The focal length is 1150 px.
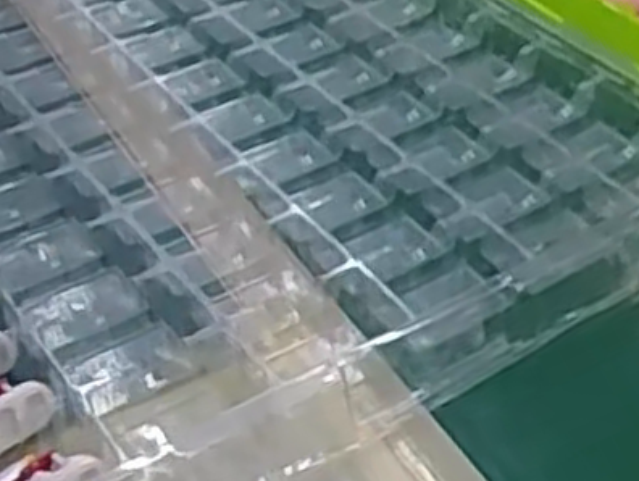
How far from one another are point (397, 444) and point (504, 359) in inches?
2.80

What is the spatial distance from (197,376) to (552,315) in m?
0.165

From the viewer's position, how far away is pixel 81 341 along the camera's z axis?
0.508 meters

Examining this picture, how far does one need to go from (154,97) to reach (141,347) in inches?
6.60

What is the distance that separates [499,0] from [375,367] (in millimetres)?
302

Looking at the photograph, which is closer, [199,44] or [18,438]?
[18,438]

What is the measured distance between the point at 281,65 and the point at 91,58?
0.111m

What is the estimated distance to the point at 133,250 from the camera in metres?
0.549

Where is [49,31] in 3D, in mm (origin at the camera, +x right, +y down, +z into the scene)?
(-163, -126, 674)

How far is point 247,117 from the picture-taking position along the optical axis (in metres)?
0.640

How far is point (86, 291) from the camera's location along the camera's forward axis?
0.531 meters

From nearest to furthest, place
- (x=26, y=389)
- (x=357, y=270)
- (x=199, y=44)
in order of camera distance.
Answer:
(x=26, y=389) < (x=357, y=270) < (x=199, y=44)

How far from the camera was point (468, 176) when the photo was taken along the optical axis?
61.6 centimetres

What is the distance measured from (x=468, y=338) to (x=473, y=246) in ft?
0.211

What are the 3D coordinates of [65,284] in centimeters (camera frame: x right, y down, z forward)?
(-12.0, 2.1, 53.7)

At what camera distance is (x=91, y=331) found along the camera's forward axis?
0.510m

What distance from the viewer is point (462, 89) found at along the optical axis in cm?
64.5

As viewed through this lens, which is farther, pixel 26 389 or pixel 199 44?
pixel 199 44

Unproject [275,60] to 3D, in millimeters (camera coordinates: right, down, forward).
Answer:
(-26, -104, 660)

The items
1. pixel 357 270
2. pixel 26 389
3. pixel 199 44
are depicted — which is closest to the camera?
pixel 26 389

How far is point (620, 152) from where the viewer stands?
0.621m

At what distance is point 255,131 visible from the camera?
24.85 inches
